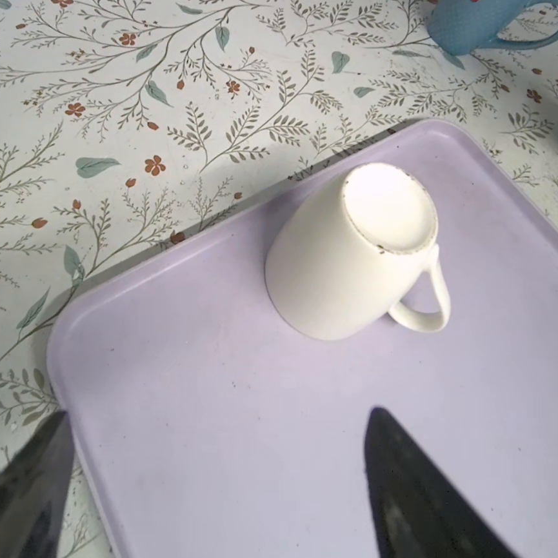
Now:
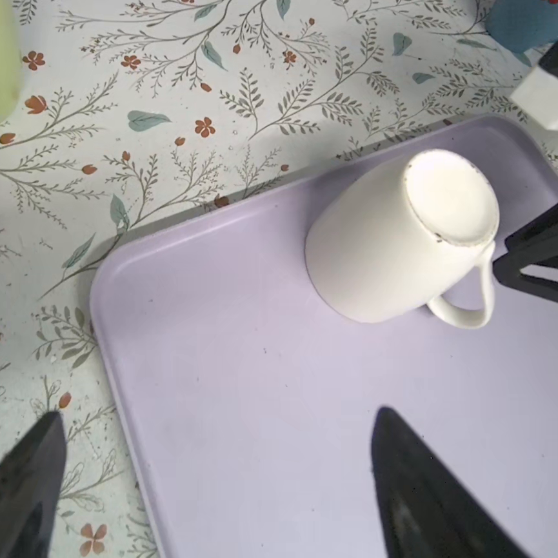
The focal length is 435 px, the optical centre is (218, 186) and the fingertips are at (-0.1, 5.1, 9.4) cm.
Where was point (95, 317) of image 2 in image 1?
[54, 376]
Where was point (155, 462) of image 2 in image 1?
[129, 521]
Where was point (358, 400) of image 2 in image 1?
[333, 421]
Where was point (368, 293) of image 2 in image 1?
[329, 311]
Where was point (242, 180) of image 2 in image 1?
[196, 214]
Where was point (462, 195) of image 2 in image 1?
[399, 205]
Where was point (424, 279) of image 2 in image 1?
[378, 290]
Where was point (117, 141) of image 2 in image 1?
[66, 190]
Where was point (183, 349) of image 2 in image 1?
[150, 395]
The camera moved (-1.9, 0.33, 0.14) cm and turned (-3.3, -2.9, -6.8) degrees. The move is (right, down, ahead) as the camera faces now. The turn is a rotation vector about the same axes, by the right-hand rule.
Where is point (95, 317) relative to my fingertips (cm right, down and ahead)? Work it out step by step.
Match in image 1: (54, 376)
Lens distortion: small
Corrected for the turn = (54, 376) rotated by (3.3, 2.9, 6.8) degrees = (63, 325)
Parallax in x = 63 − 95 = -32 px
Pixels from centre = 63 − 218 = -155 px
Depth = (focal length × move right − pixels from centre × move ahead) ÷ parallax = (435 × (-1.9) − (-155) × 0.14) ÷ (-32) = (-826.5 − (-21.7)) ÷ (-32) = -804.8 ÷ (-32) = 25.1 cm
Right of the camera ≈ -7.1 cm
Down from the camera ≈ 7.1 cm
Offset = (right, down, depth) − fingertips = (-7.1, 7.1, 25.1) − (-0.1, 5.1, 9.4) = (-7.0, 2.0, 15.7) cm
If I closed now, would that point be between the fingertips? no
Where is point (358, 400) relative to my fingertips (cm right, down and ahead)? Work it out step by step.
Match in image 1: (333, 421)
Lens distortion: small
Corrected for the turn = (333, 421) rotated by (3.3, 2.9, 6.8) degrees = (326, 405)
Parallax in x = 326 − 358 = -32 px
Pixels from centre = 326 − 218 = 108 px
Depth = (focal length × move right − pixels from centre × move ahead) ÷ parallax = (435 × (-1.9) − 108 × 0.14) ÷ (-32) = (-826.5 − 15.12) ÷ (-32) = -841.62 ÷ (-32) = 26.3 cm
Right of the camera ≈ 8.5 cm
Down from the camera ≈ 12.1 cm
Offset = (right, down, depth) − fingertips = (8.5, 12.1, 26.3) − (-0.1, 5.1, 9.4) = (8.6, 7.0, 16.9) cm
If I closed now, would that point be between the fingertips? no
